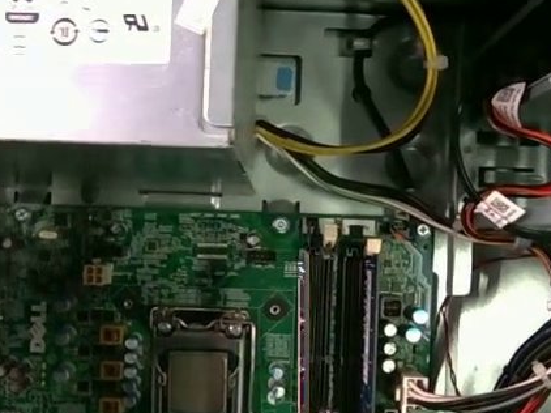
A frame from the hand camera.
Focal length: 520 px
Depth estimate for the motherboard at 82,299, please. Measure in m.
About 0.263 m.

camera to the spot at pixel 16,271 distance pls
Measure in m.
0.263 m.

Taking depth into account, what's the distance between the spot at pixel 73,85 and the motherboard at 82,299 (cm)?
About 16.6 cm apart.

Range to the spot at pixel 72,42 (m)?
That's 0.126 m.

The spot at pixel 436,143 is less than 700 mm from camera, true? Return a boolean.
True

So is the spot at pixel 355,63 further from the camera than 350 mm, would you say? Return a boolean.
False

